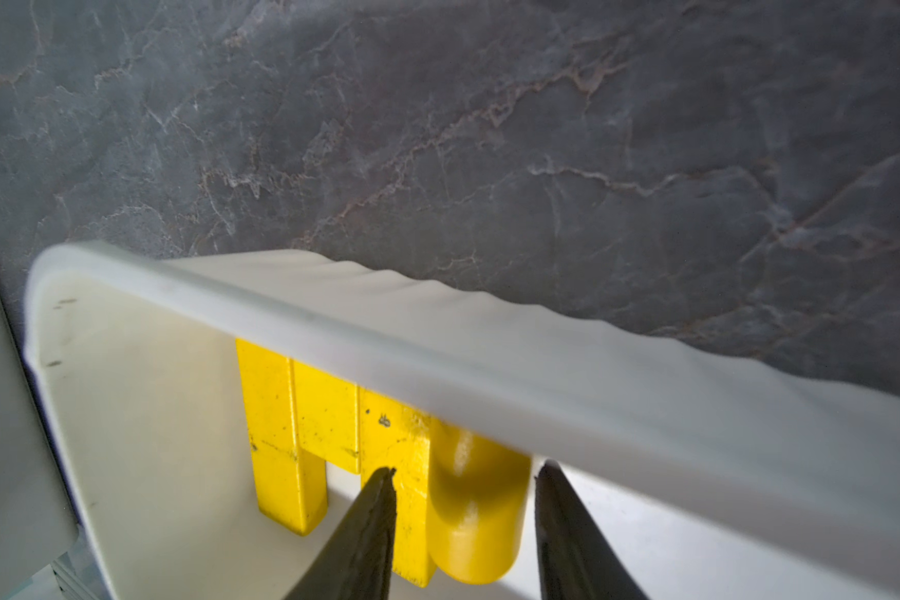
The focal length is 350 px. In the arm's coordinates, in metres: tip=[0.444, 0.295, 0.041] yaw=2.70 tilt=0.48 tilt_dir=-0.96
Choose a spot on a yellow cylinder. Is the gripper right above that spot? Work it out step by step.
Yellow cylinder: at (475, 534)
Where the gripper would land: (463, 495)
Error right in the picture ~ 0.007 m
Error up in the picture ~ -0.003 m
Picture right, in the arm's axes = (cos(yaw), sin(yaw)) = (cos(2.70), sin(2.70)) = (-0.904, 0.427)
Picture up, in the arm's axes = (-sin(yaw), cos(yaw)) = (-0.427, -0.904)
Move = error right * picture right + error up * picture up = 0.007 * (-0.904, 0.427) + (-0.003) * (-0.427, -0.904) = (-0.005, 0.006) m
New position = tip + move = (0.444, 0.295) + (-0.005, 0.006) = (0.439, 0.301) m
Length of the move = sqrt((-0.005)**2 + 0.006**2) = 0.008 m
Lined up (within 0.02 m)? 0.008 < 0.02, so yes
